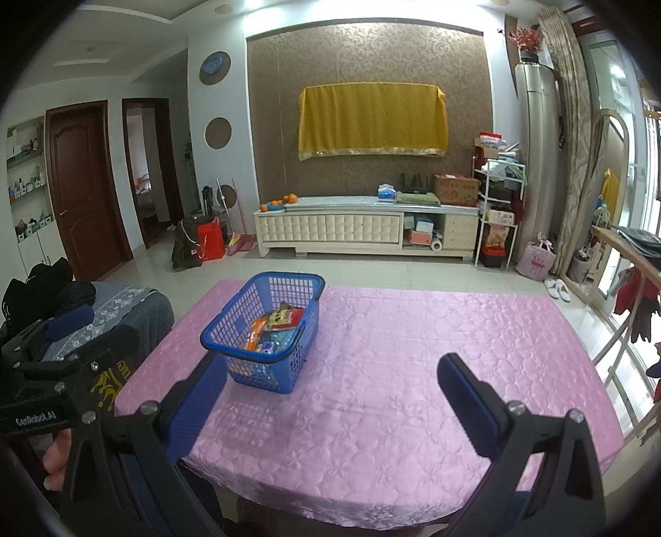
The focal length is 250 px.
closer one? the surface at <370, 113> / the surface at <495, 326>
The surface at <495, 326>

Looking at this photo, what's the depth of the surface at <424, 197>?
167 centimetres

what depth is the surface at <409, 152> at
171 centimetres

what depth is the surface at <365, 375> at
47 centimetres

How far into the scene is the surface at <524, 193>, counting from the camera?
140 centimetres

Next, the distance between the surface at <456, 213> and the surface at <524, 193>.
61 centimetres

is the camera less than 100 centimetres away from the surface at <456, 213>
No

